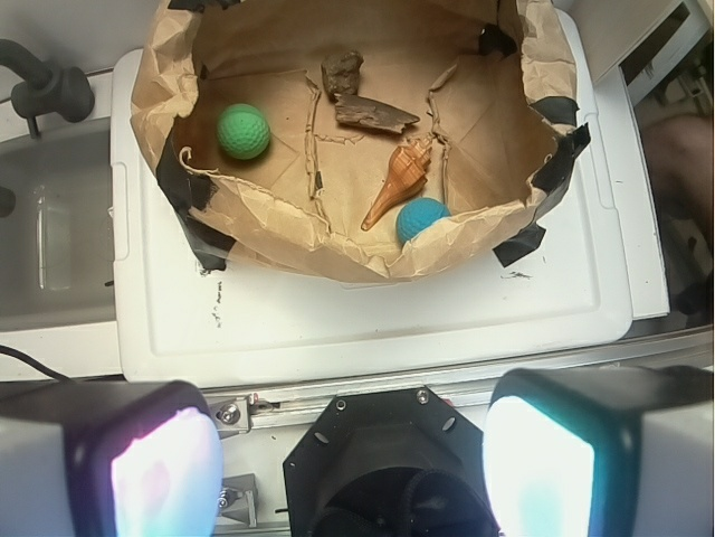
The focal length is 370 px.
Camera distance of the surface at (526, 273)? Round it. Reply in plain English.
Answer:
Measured from the camera, the surface at (526, 273) is 29 cm away.
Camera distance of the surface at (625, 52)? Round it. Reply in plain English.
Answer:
Measured from the camera, the surface at (625, 52) is 25 cm away.
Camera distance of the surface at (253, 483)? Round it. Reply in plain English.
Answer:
Measured from the camera, the surface at (253, 483) is 28 cm away.
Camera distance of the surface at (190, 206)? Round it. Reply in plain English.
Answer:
Measured from the camera, the surface at (190, 206) is 19 cm away.
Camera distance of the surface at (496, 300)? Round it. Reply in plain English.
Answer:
Measured from the camera, the surface at (496, 300) is 29 cm away.
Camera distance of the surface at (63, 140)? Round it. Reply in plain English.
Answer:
Measured from the camera, the surface at (63, 140) is 33 cm away.
